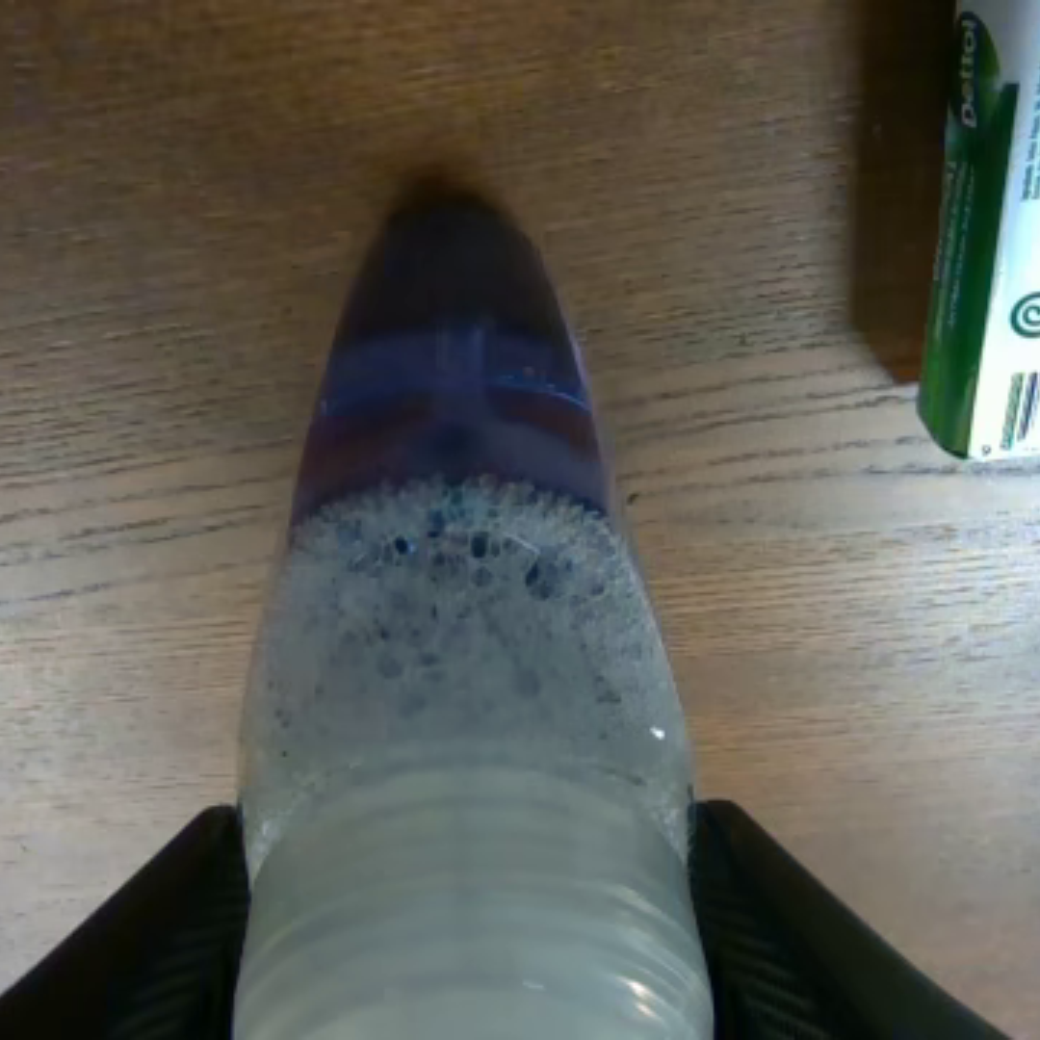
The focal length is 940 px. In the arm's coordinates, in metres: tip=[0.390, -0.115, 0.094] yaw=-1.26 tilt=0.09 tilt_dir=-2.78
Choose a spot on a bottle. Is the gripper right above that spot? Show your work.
Bottle: at (463, 637)
Where the gripper would land: (473, 416)
Offset right in the image ≈ -0.001 m
Offset up in the image ≈ 0.027 m, after correcting for the viewing angle (in raw pixels, the point is below the landing spot)
Image right, in the arm's axes = (cos(yaw), sin(yaw)) = (cos(-1.26), sin(-1.26)) = (0.306, -0.952)
Image up, in the arm's axes = (-sin(yaw), cos(yaw)) = (0.952, 0.306)
Move = offset right * image right + offset up * image up = -0.001 * (0.306, -0.952) + 0.027 * (0.952, 0.306) = (0.025, 0.009) m
Target = tip + move = (0.390, -0.115) + (0.025, 0.009) = (0.415, -0.106) m
Distance to move = sqrt(0.025^2 + 0.009^2) = 0.027 m
Lined up (within 0.02 m)? 0.027 >= 0.02, so no
